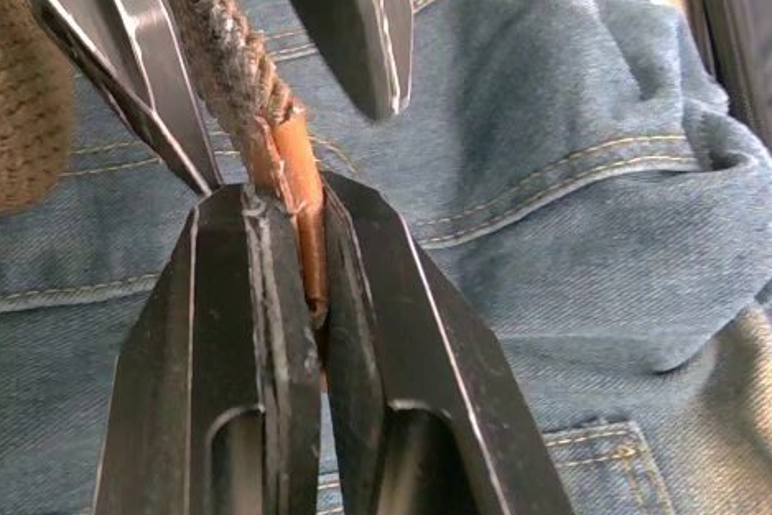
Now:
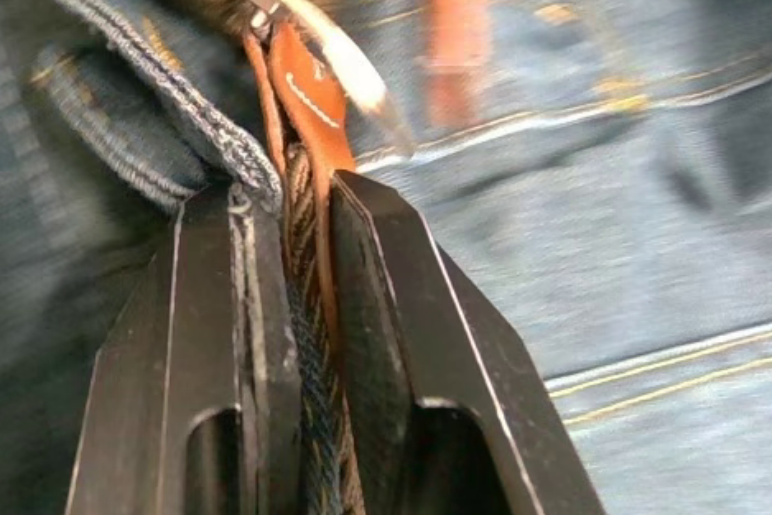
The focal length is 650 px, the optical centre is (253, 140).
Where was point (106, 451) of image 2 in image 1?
on the gripper
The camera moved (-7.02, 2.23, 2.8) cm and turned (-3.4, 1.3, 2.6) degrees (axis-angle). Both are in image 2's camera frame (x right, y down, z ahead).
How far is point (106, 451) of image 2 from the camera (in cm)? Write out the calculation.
Match in image 1: it moves with the camera, so can't triangulate
Depth ≈ 5.6 cm
